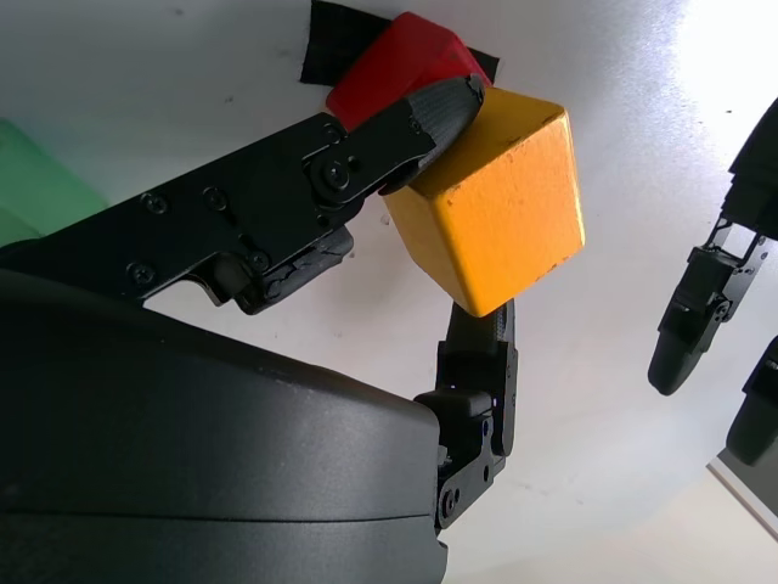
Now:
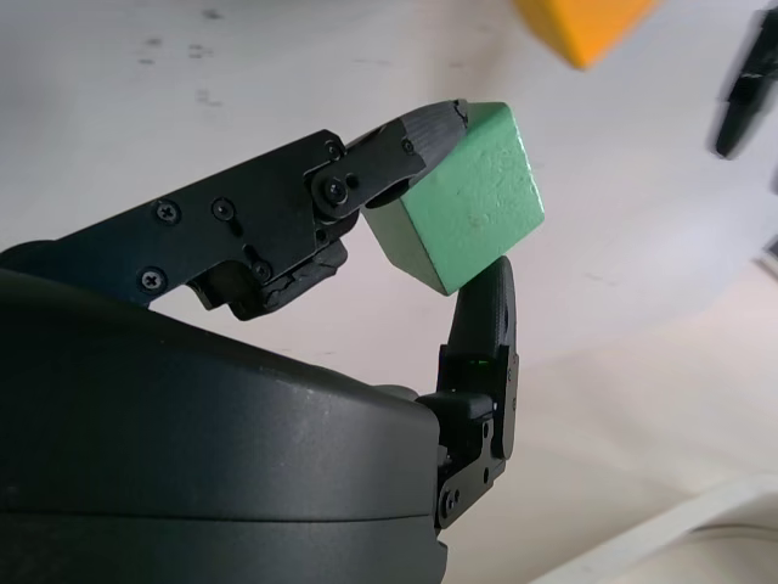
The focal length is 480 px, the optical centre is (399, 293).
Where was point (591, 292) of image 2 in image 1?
[520, 498]
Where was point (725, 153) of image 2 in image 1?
[663, 389]
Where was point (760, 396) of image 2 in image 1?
out of view
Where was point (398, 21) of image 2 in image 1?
hidden
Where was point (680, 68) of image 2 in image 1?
[611, 281]
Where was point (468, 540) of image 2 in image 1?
out of view
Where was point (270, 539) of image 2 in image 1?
on the gripper
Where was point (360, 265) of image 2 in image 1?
hidden
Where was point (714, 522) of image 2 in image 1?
out of view
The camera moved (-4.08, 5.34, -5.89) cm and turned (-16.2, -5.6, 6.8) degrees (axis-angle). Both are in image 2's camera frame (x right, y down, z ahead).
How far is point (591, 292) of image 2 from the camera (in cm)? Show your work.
In image 1: (520, 498)
Lens distortion: small
With the camera's turn undone = (520, 498) rotated by (16.2, 5.6, -6.8) degrees = (576, 338)
Disparity in y = 338 - 292 = 46 px
Pixels from centre = 338 - 293 = 45 px
Depth = (focal length * move down - pixels from centre * move ahead) / disparity = (480 * 5.34 - 45 * (-5.89)) / 46 = (2563.2 - (-265.05)) / 46 = 2828.25 / 46 = 61.5 cm
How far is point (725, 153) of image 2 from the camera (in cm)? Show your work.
In image 1: (663, 389)
Lens distortion: small
With the camera's turn undone = (663, 389) rotated by (16.2, 5.6, -6.8) degrees = (728, 217)
Disparity in y = 217 - 153 = 64 px
Pixels from centre = 217 - 293 = -76 px
Depth = (focal length * move down - pixels from centre * move ahead) / disparity = (480 * 5.34 - (-76) * (-5.89)) / 64 = (2563.2 - 447.64) / 64 = 2115.56 / 64 = 33.1 cm
